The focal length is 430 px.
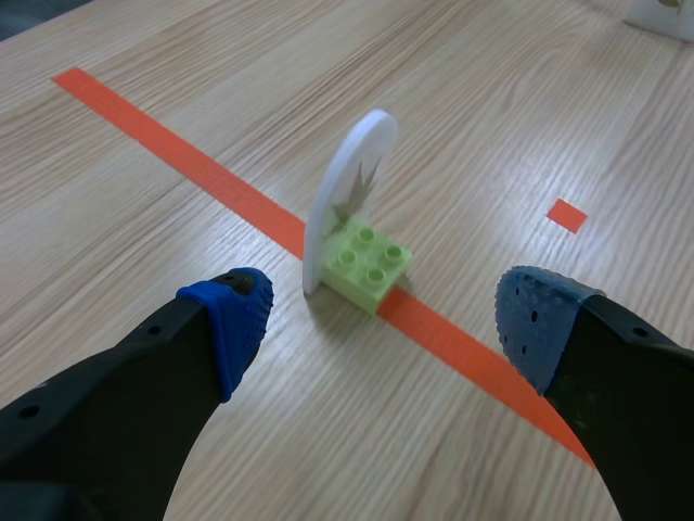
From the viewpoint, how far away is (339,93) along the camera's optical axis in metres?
0.30

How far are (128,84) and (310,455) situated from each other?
27.4 cm

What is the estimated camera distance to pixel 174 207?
0.791 feet

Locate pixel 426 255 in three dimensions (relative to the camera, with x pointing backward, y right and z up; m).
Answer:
(-0.235, 0.042, 0.008)

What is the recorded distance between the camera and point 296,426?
0.607 feet

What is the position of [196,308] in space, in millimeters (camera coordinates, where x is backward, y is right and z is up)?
(-98, -35, -9)

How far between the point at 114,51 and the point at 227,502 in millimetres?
317

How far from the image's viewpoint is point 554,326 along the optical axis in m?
0.10

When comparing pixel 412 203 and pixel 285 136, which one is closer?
pixel 412 203

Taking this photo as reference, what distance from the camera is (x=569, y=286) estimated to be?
9.9 cm

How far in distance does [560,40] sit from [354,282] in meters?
0.31

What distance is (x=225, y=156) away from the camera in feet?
0.86

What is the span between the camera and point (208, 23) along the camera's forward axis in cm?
33.7

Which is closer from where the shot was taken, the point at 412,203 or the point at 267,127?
the point at 412,203

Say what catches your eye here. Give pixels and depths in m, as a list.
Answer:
- card (348, 194): 0.175 m

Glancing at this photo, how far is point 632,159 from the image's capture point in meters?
0.28

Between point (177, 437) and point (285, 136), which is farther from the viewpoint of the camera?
point (285, 136)

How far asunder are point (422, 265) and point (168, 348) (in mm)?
164
